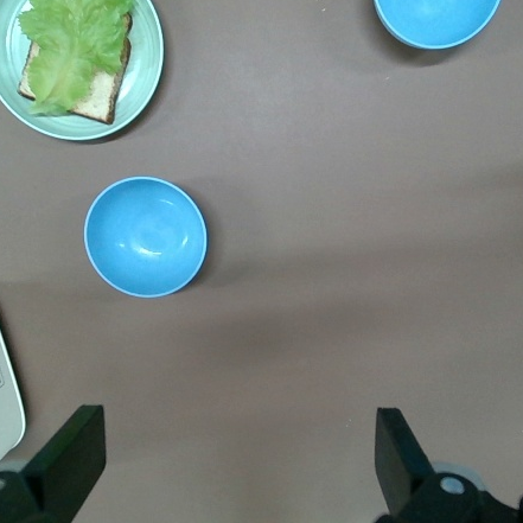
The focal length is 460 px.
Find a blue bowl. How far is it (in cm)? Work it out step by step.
Pixel: (145, 233)
Endpoints: (84, 237), (205, 237)
Size in the image = 205 - 84 = 121 px
Physical size ≈ 13.2 cm
Depth = focal length · physical size / size in the image = 460 · 13.2 / 121 = 50.2 cm
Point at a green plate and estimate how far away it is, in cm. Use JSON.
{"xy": [2, 42], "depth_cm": 50.8}
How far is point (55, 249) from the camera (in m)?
0.561
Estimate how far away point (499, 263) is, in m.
0.565
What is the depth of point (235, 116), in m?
0.535
